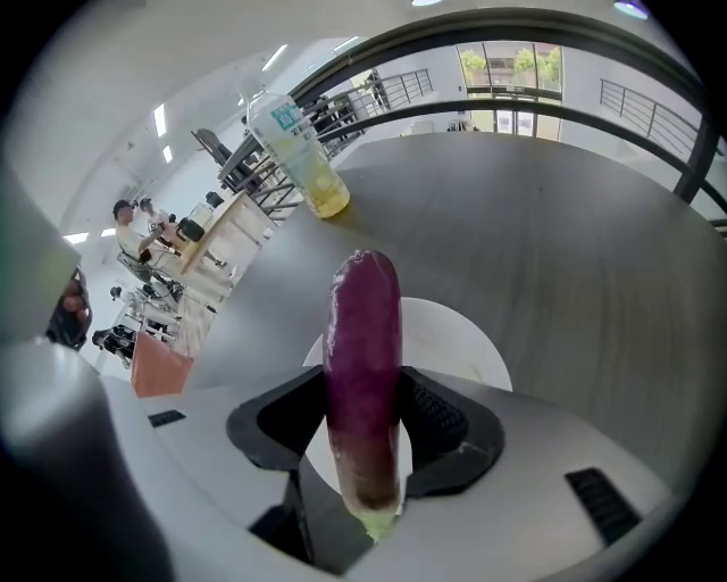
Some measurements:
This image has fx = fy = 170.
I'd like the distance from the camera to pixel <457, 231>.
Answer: 14.7 cm
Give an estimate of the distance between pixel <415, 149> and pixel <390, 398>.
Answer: 35.9 cm
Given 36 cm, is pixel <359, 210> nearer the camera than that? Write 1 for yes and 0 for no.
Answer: 1
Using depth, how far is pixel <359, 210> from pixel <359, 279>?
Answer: 16.7 cm
